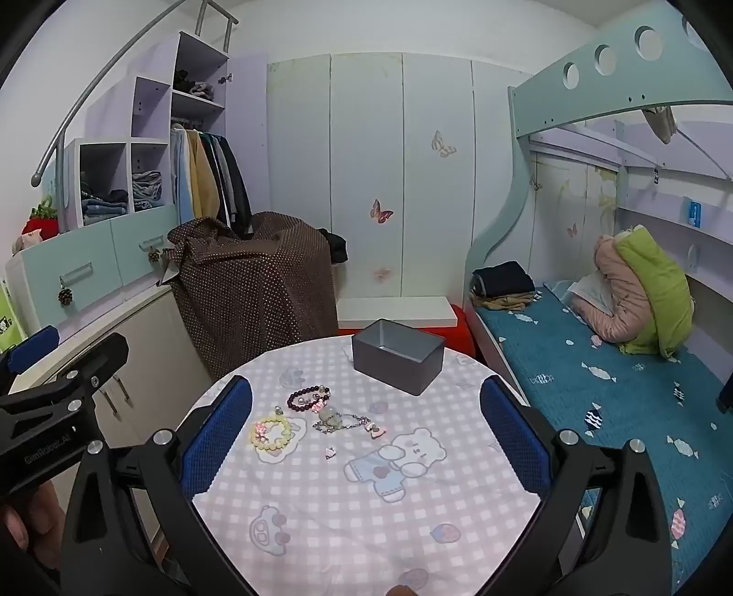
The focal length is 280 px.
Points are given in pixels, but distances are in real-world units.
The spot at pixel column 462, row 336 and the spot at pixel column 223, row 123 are 69.3 in apart.
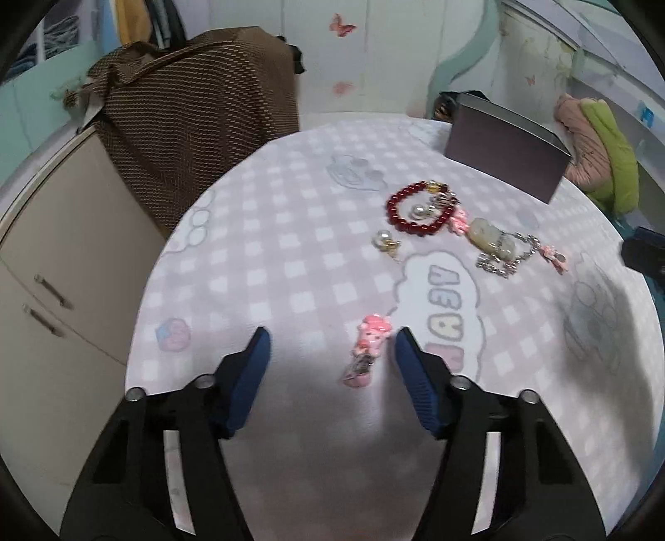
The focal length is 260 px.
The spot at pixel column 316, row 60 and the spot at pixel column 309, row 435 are 54.1 in apart.
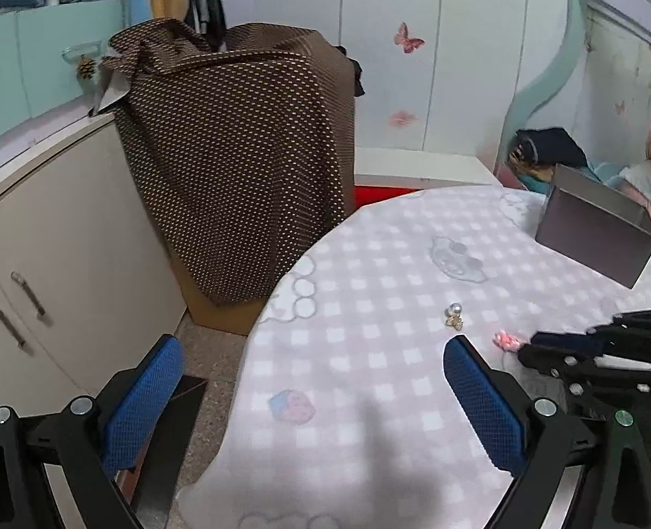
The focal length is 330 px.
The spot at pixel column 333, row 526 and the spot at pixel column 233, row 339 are 39.5 in apart.
